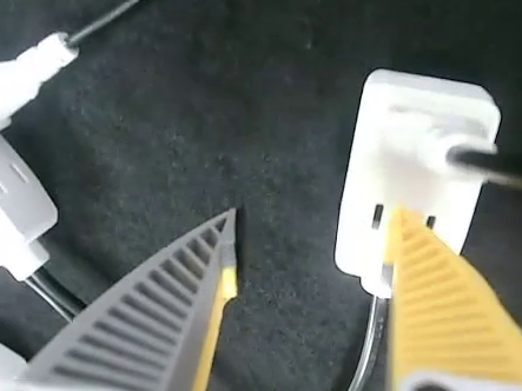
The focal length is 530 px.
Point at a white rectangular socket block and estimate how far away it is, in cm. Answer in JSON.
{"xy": [407, 111], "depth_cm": 12.5}
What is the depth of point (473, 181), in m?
0.120
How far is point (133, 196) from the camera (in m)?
0.163
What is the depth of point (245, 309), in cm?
16.5
